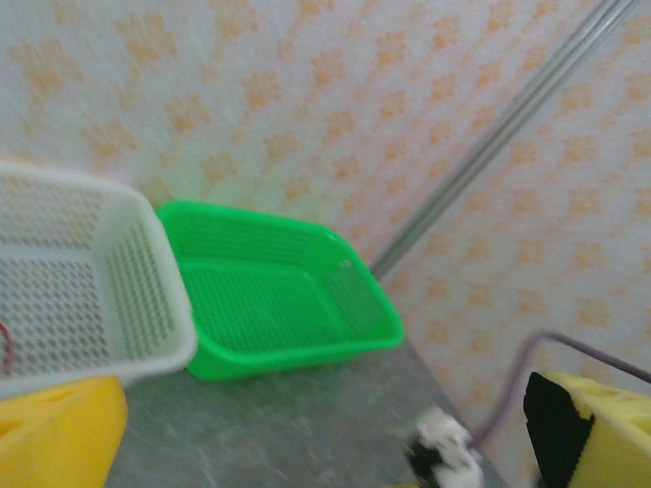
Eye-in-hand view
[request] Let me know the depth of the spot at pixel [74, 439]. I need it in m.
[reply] 0.076
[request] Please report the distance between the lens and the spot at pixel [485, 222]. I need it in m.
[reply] 0.797
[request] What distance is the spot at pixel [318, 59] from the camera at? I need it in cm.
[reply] 50.5
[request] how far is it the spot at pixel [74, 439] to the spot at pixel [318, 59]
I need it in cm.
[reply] 51.0
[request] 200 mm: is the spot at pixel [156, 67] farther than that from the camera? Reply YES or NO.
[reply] YES
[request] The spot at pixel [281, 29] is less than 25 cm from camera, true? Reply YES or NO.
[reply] NO
